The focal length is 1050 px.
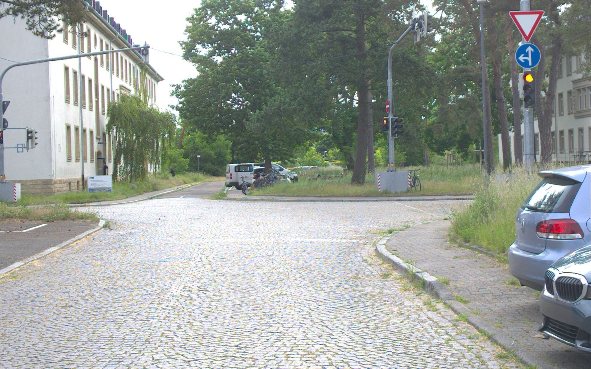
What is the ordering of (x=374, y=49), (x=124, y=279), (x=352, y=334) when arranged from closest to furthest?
(x=352, y=334), (x=124, y=279), (x=374, y=49)

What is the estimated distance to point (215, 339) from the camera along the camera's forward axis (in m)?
9.31

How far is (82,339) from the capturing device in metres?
9.60

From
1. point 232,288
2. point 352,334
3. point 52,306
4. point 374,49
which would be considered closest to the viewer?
point 352,334

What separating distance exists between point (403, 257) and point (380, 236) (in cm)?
626

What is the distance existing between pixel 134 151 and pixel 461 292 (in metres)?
66.1

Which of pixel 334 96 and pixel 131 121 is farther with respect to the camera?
pixel 131 121

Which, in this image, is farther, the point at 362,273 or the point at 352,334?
the point at 362,273

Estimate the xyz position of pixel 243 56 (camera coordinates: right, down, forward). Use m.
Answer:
(-3.13, -7.67, 65.51)

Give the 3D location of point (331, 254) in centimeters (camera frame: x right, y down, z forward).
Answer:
(67, 128, 1852)

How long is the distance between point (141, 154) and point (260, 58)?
16623 mm

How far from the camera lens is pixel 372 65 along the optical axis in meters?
50.1

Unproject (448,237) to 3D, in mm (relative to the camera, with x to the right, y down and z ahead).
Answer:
(3002, 1091, 20462)

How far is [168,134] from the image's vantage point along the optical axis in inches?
3110

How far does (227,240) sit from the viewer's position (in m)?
21.4

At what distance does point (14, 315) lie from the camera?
11513mm

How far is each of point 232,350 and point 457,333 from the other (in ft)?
7.94

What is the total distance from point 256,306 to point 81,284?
12.4ft

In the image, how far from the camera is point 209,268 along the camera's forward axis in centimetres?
1596

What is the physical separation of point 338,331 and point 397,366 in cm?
157

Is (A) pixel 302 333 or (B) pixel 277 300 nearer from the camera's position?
(A) pixel 302 333

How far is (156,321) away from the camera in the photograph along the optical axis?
34.8 ft

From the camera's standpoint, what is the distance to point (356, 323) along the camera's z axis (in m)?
10.4
